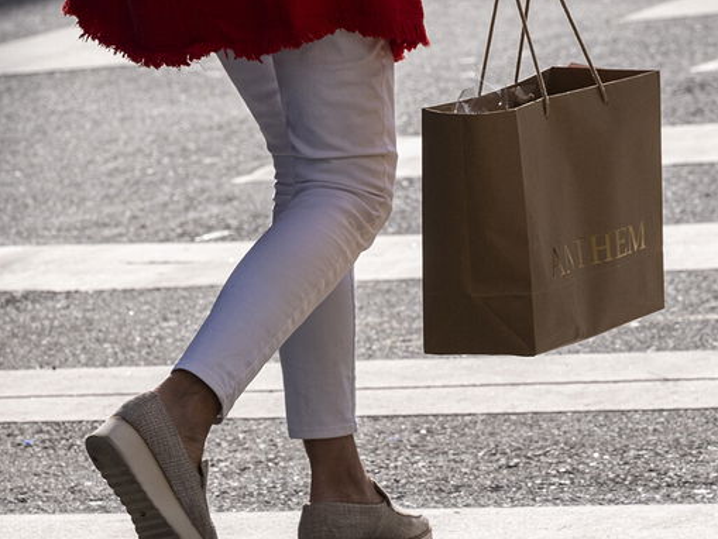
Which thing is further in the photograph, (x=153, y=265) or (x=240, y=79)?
(x=153, y=265)

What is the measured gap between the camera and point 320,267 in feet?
25.9

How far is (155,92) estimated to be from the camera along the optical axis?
16899 millimetres

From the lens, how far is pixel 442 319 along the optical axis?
8.00 meters

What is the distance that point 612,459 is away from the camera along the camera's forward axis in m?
9.27

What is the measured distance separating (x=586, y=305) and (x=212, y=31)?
29.8 inches

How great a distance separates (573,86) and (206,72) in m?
9.06

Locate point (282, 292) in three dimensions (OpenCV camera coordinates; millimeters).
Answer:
(-113, 35, 7831)

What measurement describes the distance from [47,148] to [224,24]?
779 cm

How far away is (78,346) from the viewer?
11359mm

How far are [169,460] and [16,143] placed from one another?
824cm

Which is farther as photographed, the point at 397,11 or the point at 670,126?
the point at 670,126

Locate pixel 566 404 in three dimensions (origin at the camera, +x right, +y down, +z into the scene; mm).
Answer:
(393, 255, 9999)

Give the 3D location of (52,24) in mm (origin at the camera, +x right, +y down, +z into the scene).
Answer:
(-1161, -928, 20002)

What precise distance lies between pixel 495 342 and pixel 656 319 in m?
3.23

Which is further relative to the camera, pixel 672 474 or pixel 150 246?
pixel 150 246

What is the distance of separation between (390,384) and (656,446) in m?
1.16

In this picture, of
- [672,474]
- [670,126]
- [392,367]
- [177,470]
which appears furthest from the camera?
[670,126]

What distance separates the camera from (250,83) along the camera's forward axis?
807cm

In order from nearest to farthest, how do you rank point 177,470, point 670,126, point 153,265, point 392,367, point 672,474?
point 177,470, point 672,474, point 392,367, point 153,265, point 670,126

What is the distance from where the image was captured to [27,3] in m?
21.2

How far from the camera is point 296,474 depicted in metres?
9.33

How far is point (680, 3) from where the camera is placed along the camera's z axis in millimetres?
18552
